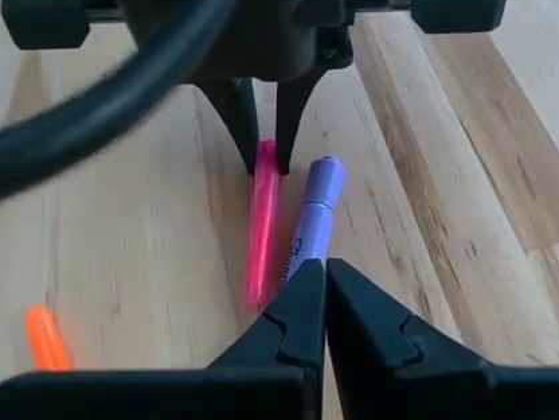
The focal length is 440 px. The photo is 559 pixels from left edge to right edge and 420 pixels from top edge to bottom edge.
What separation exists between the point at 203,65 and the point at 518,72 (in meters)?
0.212

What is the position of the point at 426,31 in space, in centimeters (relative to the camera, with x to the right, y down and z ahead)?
(5.4, -6.6, 15.6)

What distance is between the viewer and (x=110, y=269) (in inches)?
8.29

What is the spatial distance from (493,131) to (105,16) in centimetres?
19.9

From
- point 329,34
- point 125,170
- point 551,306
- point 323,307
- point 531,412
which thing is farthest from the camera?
point 125,170

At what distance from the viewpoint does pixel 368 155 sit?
23.1 cm

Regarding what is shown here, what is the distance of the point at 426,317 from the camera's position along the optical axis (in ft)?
0.633

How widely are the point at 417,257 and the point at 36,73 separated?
25.0cm

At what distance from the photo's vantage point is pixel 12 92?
263mm

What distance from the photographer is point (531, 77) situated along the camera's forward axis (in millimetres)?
248

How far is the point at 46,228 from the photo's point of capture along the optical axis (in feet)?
0.728

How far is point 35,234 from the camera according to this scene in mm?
221

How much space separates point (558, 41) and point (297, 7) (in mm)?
233

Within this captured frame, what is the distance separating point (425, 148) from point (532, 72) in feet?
0.292

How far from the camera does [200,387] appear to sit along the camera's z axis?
0.114ft

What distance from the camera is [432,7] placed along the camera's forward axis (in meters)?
0.149

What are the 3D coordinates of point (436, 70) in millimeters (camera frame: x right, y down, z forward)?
(93, -83, 254)

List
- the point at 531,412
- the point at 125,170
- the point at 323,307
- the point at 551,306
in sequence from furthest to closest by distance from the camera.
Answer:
the point at 125,170
the point at 551,306
the point at 323,307
the point at 531,412

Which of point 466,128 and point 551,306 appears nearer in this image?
point 551,306

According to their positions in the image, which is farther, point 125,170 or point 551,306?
point 125,170

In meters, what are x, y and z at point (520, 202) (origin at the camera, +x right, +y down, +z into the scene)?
(0.121, -0.004, 0.215)

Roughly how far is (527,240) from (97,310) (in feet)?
0.676

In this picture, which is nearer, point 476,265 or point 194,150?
point 476,265
